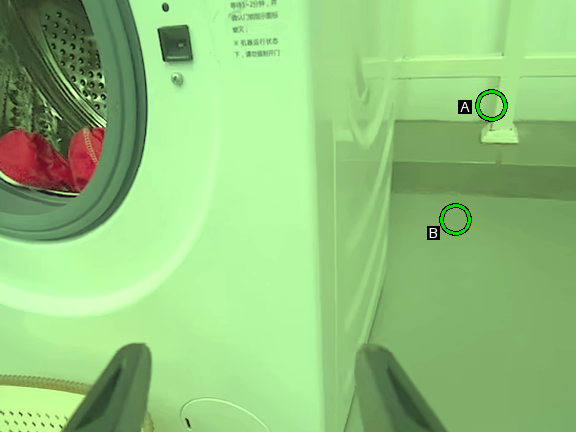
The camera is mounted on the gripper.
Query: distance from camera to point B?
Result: Approximately 986 millimetres
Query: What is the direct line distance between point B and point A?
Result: Approximately 262 millimetres
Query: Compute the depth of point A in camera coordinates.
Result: Approximately 1089 millimetres
